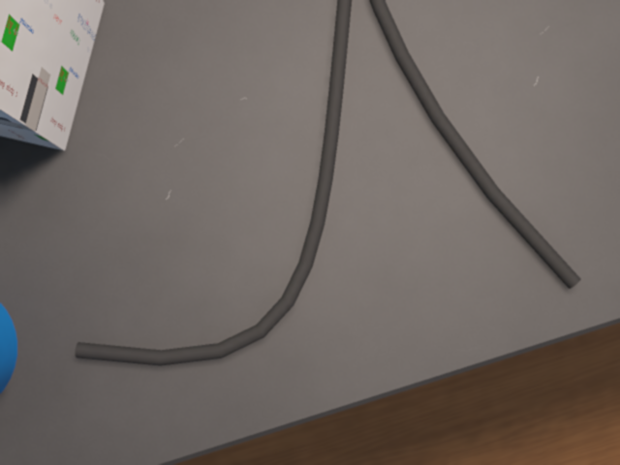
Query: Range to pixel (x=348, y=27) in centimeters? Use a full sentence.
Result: Along the camera's viewing axis, pixel (x=348, y=27) is 33.3 cm out.
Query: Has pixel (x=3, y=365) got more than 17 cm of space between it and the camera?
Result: yep
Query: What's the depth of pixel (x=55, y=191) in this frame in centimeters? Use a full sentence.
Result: Measured from the camera, pixel (x=55, y=191) is 33.2 cm away.
